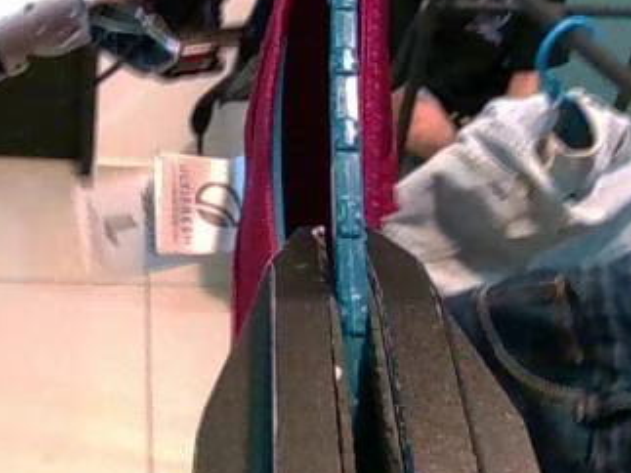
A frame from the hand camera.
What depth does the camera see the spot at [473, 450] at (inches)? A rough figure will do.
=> 3
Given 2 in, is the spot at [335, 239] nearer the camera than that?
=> no
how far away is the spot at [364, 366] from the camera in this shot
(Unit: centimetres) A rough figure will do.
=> 8
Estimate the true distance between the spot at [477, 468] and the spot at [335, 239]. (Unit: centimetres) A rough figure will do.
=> 3
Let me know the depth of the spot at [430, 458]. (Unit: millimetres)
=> 70
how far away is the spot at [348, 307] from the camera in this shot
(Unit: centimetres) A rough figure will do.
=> 8
